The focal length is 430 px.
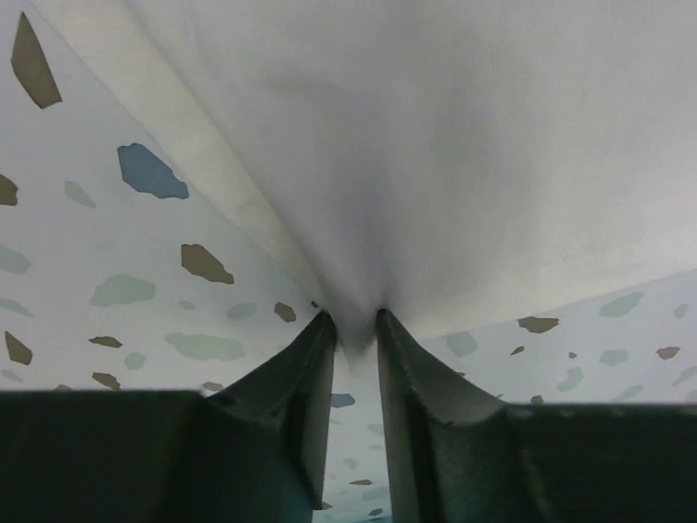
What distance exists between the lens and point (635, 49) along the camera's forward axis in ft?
0.315

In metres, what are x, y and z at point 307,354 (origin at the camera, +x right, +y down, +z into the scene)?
(-0.012, 0.020, 0.102)

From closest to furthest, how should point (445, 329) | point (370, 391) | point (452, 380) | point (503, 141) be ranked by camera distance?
1. point (452, 380)
2. point (503, 141)
3. point (445, 329)
4. point (370, 391)

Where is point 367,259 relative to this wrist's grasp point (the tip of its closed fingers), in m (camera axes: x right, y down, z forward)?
(0.005, -0.021, -0.015)

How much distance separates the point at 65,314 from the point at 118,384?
0.041m

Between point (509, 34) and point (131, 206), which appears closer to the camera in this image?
point (509, 34)

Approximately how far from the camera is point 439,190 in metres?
0.119

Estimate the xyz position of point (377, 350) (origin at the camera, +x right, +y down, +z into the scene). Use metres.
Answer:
(0.008, 0.031, 0.165)

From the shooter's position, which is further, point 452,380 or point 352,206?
point 352,206

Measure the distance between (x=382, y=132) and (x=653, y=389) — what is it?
189mm

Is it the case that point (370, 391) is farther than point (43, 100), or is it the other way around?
point (370, 391)

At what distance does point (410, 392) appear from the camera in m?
0.079

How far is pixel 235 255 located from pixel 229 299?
0.019 meters

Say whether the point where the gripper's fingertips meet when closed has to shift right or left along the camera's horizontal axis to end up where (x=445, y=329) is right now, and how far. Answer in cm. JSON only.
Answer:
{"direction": "right", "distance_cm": 3.4}

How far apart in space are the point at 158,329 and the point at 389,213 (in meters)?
0.089

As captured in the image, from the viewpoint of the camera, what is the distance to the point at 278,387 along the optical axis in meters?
0.082

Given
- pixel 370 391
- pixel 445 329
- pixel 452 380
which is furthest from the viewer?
pixel 370 391

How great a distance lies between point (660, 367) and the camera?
189 mm

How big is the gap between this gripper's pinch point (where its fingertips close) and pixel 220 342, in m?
0.049

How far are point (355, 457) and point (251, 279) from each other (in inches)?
5.38

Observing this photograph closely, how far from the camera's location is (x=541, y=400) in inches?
7.88

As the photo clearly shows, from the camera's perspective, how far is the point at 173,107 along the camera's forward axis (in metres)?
0.098

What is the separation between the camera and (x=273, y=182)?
0.371 feet

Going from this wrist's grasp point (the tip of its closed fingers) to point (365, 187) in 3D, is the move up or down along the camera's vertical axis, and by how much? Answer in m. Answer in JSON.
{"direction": "up", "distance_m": 0.040}

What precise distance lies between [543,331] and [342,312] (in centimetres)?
8.0

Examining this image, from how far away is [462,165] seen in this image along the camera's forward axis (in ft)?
0.375

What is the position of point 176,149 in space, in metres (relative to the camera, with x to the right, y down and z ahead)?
(-0.044, -0.029, 0.104)
